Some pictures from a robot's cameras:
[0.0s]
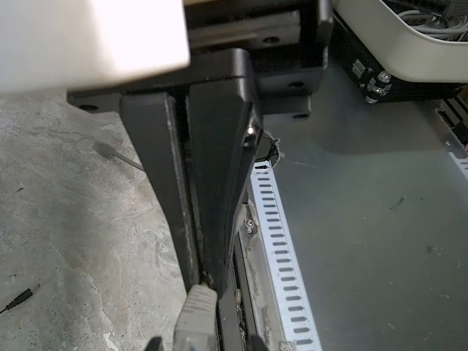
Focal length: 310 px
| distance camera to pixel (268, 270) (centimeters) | 39.1 |
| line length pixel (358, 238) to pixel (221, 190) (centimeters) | 38.2 |
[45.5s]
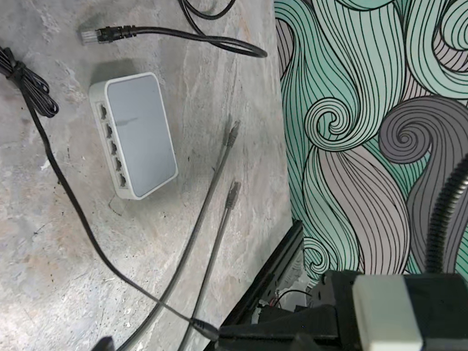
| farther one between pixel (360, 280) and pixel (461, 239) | pixel (461, 239) |
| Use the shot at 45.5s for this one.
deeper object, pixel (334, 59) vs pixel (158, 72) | pixel (334, 59) |
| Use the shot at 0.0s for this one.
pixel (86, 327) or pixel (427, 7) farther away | pixel (427, 7) |
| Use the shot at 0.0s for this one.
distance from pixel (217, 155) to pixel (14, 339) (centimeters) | 33.5 |
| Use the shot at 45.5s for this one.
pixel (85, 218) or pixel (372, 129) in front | pixel (85, 218) |
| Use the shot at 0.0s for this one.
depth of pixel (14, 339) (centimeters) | 29.9 |
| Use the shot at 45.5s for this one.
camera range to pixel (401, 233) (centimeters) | 71.8 |
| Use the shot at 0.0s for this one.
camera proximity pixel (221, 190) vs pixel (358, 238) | pixel (221, 190) |
